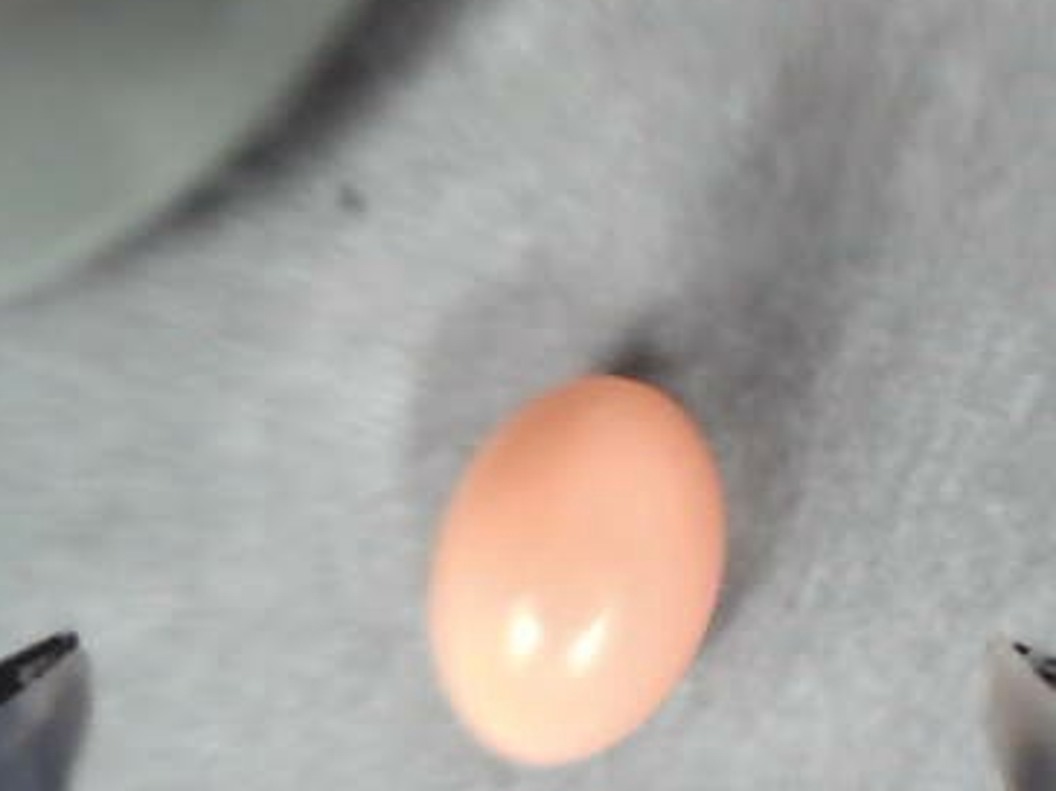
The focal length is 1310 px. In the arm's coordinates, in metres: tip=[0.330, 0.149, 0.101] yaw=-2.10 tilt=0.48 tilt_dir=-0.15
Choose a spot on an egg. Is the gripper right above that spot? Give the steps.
Egg: pixel (580, 551)
Going straight down, the gripper lands at: (634, 626)
Gap right in the image: about -0.007 m
Gap up in the image: about 0.011 m
Image right, in the arm's axes = (cos(yaw), sin(yaw)) = (cos(-2.10), sin(-2.10)) = (-0.505, -0.863)
Image up, in the arm's axes = (-sin(yaw), cos(yaw)) = (0.863, -0.505)
Move = gap right * image right + gap up * image up = -0.007 * (-0.505, -0.863) + 0.011 * (0.863, -0.505) = (0.013, 0.000) m
Goal = tip + move = (0.330, 0.149) + (0.013, 0.000) = (0.343, 0.149) m
Distance to move = sqrt(0.013^2 + 0.000^2) = 0.013 m
Lined up (within 0.02 m)? 0.013 < 0.02, so yes
